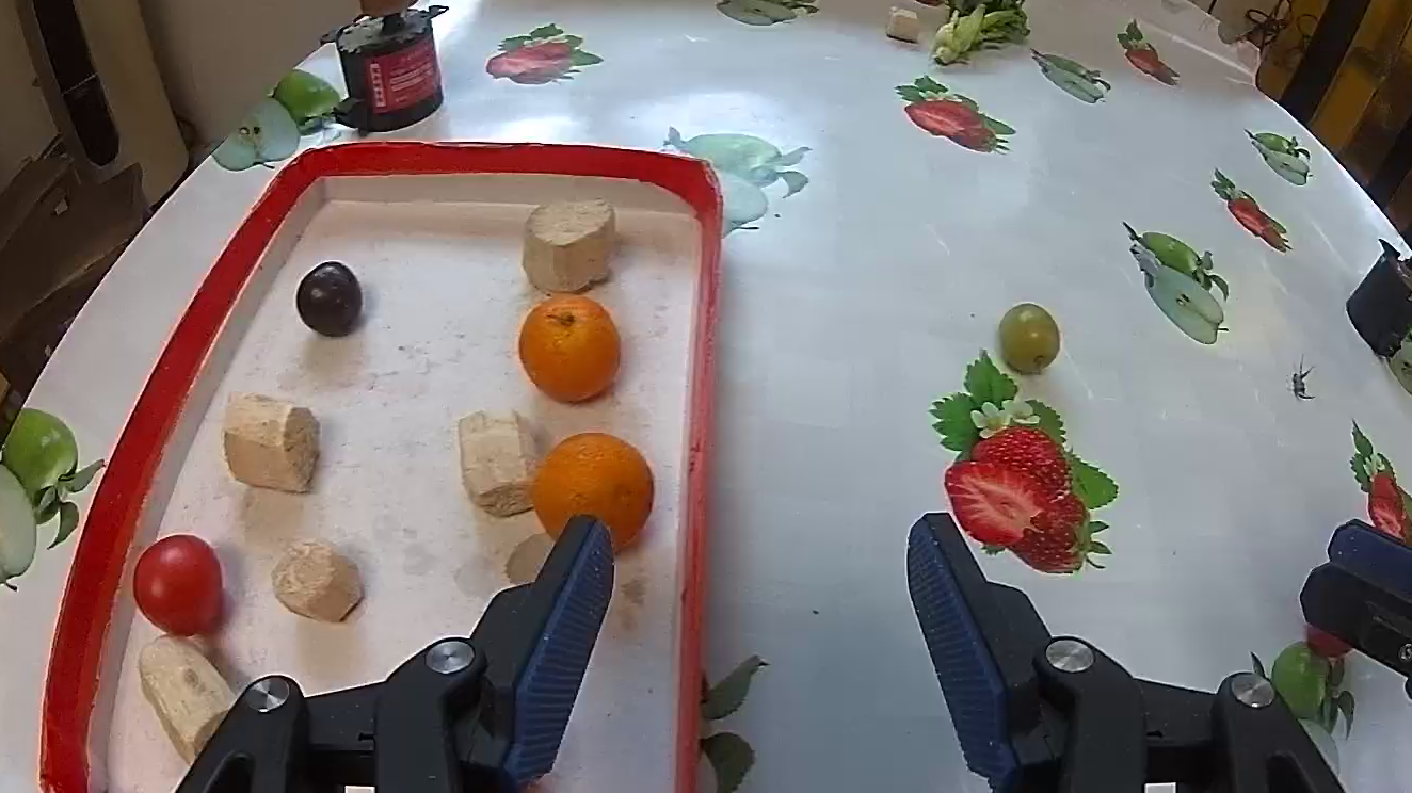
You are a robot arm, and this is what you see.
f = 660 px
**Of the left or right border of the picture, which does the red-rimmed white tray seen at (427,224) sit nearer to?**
Left

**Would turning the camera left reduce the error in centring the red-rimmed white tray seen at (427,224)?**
Yes

